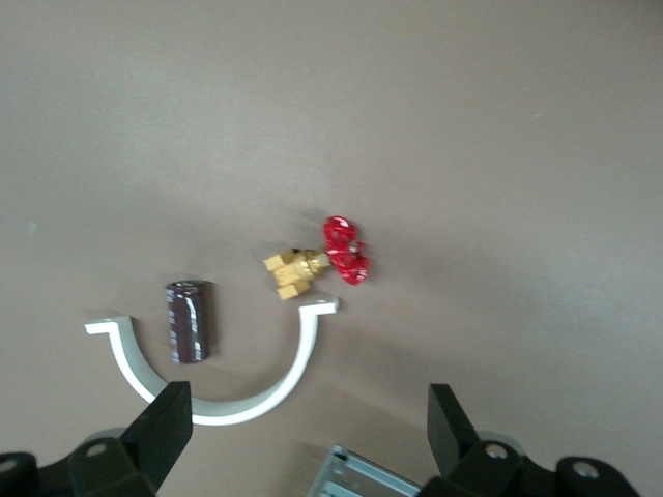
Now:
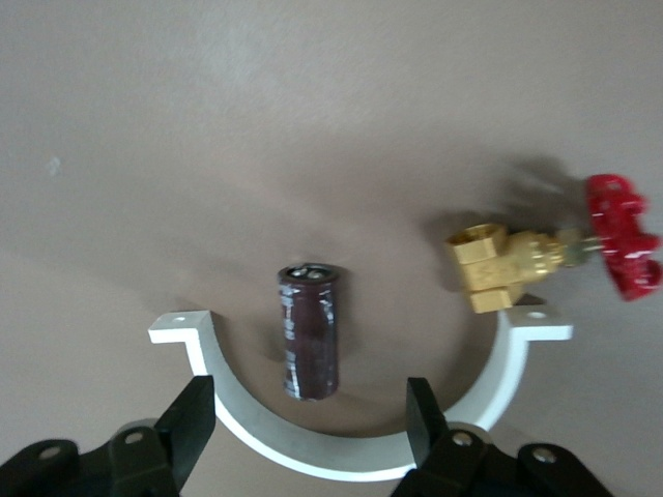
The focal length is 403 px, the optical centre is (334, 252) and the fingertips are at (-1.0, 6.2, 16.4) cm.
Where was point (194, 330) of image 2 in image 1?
[115, 324]
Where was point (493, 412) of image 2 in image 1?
[299, 364]
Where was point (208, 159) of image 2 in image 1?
[126, 219]
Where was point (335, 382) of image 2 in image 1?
[204, 352]
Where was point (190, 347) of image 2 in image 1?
[112, 336]
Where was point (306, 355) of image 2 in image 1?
[183, 333]
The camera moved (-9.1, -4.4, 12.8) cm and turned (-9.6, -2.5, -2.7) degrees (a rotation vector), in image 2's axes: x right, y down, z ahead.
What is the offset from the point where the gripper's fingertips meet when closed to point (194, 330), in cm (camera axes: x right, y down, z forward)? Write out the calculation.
Match in image 1: (115, 324)
Lens distortion: small
Without the rotation = (115, 324) rotated by (9.6, 2.5, 2.7) degrees = (139, 245)
Disparity in y = 245 - 330 = -85 px
Pixels from centre = 245 - 252 = -7 px
Depth = (focal length * move down - pixels from centre * move ahead) / disparity = (403 * (-4.4) - (-7) * 12.8) / (-85) = (-1773.2 - (-89.6)) / (-85) = -1683.6 / (-85) = 19.8 cm
Right of the camera = (x - centre x) * depth / focal length = (194 - 334) * 19.8 / 403 = -6.9 cm
Down from the camera = (y - centre y) * depth / focal length = (330 - 252) * 19.8 / 403 = 3.8 cm
From the fingertips = (right, down, depth) - fingertips = (-6.9, 3.8, 19.8) - (-1.0, 6.2, 16.4) = (-5.9, -2.4, 3.4) cm
If I closed now, would that point be between the fingertips? no
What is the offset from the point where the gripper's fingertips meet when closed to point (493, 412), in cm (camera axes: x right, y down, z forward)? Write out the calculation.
Match in image 1: (299, 364)
Lens distortion: small
Without the rotation = (299, 364) rotated by (9.6, 2.5, 2.7) degrees = (314, 292)
Disparity in x = 314 - 493 = -179 px
Pixels from centre = 314 - 334 = -20 px
Depth = (focal length * move right - pixels from centre * move ahead) / disparity = (403 * (-9.1) - (-20) * 12.8) / (-179) = (-3667.3 - (-256)) / (-179) = -3411.3 / (-179) = 19.1 cm
Right of the camera = (x - centre x) * depth / focal length = (493 - 334) * 19.1 / 403 = 7.5 cm
Down from the camera = (y - centre y) * depth / focal length = (412 - 252) * 19.1 / 403 = 7.6 cm
From the fingertips = (right, down, depth) - fingertips = (7.5, 7.6, 19.1) - (-1.0, 6.2, 16.4) = (8.5, 1.4, 2.7) cm
If I closed now, would that point be between the fingertips? no
